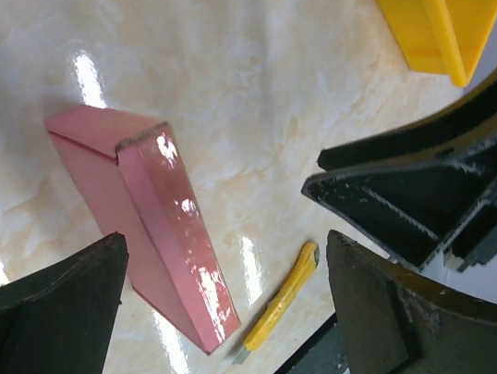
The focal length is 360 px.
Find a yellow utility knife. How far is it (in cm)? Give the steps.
Position in the image: (307, 261)
Endpoints: (247, 356), (317, 245)
Apparent size = sqrt((317 - 247)**2 + (356 - 245)**2) = 131 px
True size ~ 13.3 cm
Depth = focal length * true size / apparent size = 360 * 13.3 / 131 = 36.5 cm
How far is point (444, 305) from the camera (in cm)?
7.6
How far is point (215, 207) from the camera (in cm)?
28.2
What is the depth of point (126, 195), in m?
0.144
